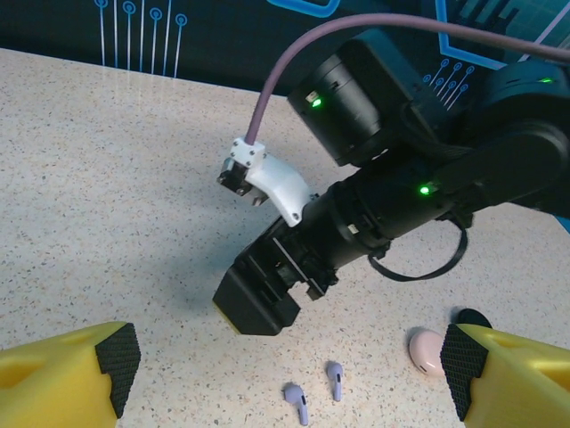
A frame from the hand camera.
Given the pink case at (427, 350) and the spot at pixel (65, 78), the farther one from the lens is the spot at pixel (65, 78).
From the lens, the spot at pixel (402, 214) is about nine inches away.
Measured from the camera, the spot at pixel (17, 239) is thirteen inches away.
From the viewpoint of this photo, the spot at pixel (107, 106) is nineteen inches away.
